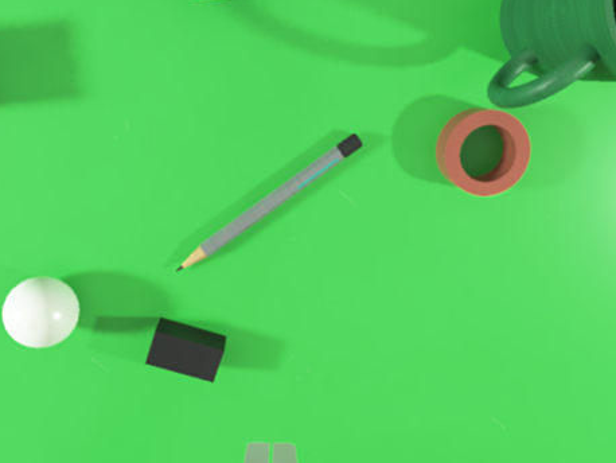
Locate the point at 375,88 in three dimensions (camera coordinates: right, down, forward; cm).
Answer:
(3.8, -8.1, 34.1)

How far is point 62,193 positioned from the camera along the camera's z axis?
344mm

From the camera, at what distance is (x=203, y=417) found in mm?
388

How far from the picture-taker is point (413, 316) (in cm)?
38.0

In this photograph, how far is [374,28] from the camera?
33.3cm

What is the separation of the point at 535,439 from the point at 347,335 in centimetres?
15.0

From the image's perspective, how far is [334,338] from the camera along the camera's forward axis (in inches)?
14.94

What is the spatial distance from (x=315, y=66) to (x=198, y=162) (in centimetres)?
8.5

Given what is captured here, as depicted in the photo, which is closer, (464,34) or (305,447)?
(464,34)

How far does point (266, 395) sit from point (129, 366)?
0.09 metres

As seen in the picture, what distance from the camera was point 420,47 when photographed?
337mm

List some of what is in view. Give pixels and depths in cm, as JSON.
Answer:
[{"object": "ball", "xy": [41, 311], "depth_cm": 32.3}, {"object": "mug", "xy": [568, 23], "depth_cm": 26.4}, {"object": "block", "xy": [186, 350], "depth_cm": 35.2}, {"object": "pencil", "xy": [275, 199], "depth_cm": 34.5}]

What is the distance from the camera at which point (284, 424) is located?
39.3 cm

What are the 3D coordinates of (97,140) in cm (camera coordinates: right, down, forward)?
(-11.9, -5.1, 33.8)

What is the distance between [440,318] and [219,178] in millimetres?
162

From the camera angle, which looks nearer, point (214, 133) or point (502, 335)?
point (214, 133)

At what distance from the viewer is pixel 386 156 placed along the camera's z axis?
0.35m
